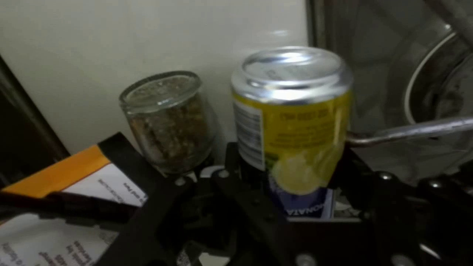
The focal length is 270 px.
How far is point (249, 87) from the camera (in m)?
0.116
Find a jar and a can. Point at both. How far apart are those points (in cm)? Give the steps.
Jar: at (170, 115), depth: about 13.3 cm
Can: at (306, 123), depth: about 11.1 cm
Difference in the image plane: about 6.1 cm
Depth difference = 13.3 - 11.1 = 2.2 cm
Straight-line distance = sqrt(difference in the image plane^2 + depth difference^2) = sqrt(6.1^2 + 2.2^2) = 6.5 cm
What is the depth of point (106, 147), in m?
0.151
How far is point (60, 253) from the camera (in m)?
0.111
